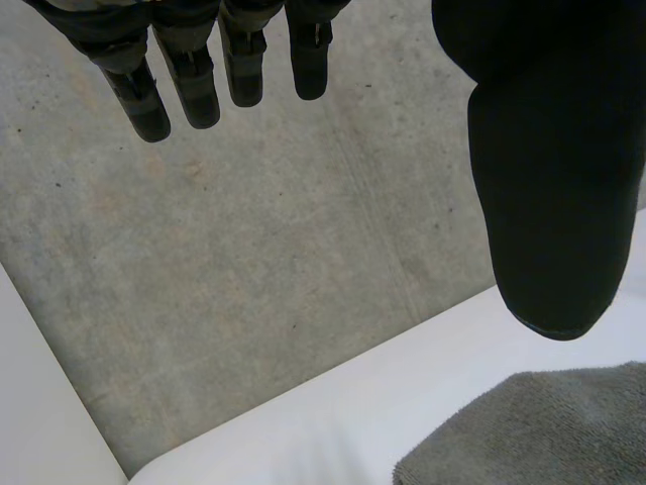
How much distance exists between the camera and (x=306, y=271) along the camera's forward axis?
686mm

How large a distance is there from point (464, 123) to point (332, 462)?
1.943ft

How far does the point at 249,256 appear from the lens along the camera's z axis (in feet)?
2.188

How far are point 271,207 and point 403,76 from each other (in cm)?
32.3

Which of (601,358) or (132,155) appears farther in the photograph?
(132,155)

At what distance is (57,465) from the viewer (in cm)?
52.7

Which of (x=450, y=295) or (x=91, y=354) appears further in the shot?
(x=450, y=295)

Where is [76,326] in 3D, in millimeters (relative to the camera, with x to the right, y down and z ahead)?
(-397, 130, 630)

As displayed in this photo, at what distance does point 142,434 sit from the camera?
0.663 m

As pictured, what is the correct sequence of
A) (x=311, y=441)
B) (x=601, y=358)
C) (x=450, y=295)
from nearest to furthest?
1. (x=601, y=358)
2. (x=311, y=441)
3. (x=450, y=295)

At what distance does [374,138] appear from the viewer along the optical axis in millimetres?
686

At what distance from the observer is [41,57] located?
586 mm

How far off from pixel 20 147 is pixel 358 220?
1.768 feet

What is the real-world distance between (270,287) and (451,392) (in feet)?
1.076

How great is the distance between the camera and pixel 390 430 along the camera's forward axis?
1.645ft

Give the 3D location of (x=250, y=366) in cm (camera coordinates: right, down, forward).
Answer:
(-12.7, 20.8, 68.5)

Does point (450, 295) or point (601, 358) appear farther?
point (450, 295)

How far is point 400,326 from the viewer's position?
72.5cm

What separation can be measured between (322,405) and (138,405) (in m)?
0.311

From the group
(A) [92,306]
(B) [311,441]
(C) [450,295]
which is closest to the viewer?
(B) [311,441]

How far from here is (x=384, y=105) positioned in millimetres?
683

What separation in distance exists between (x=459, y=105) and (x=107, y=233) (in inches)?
25.06

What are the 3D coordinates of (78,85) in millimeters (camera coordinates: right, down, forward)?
(-374, -244, 598)
